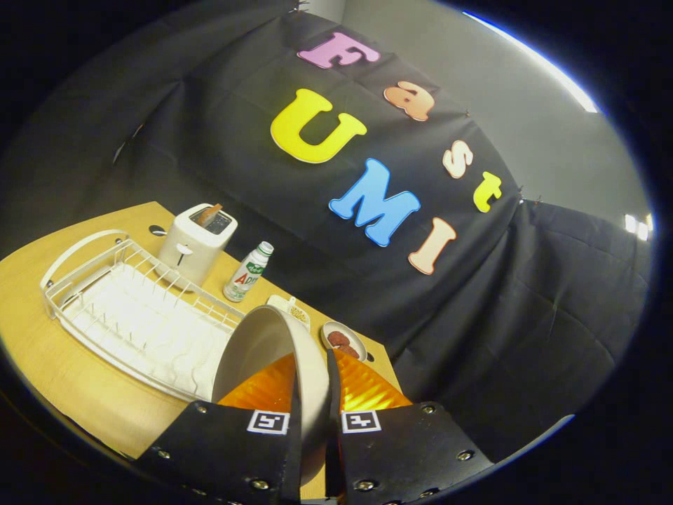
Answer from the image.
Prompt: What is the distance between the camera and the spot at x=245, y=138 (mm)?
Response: 645

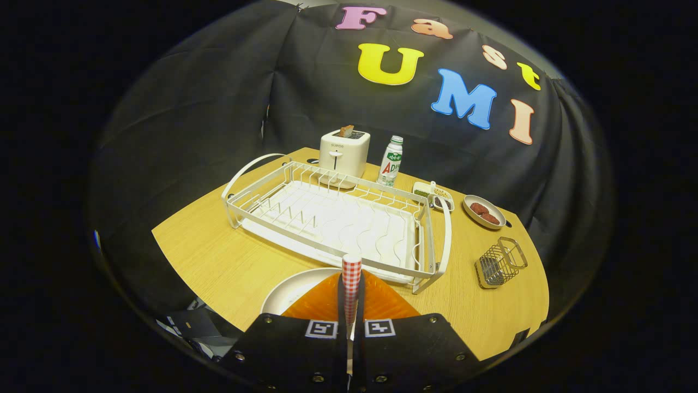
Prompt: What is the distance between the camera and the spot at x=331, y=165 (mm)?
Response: 476

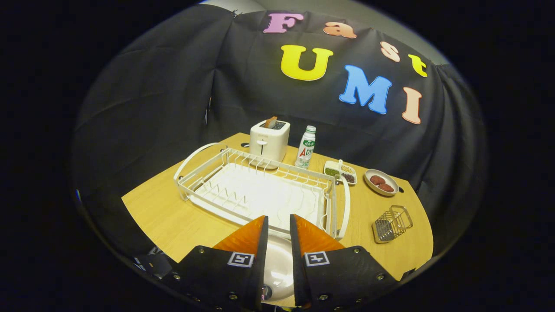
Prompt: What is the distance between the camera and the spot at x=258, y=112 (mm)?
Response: 802

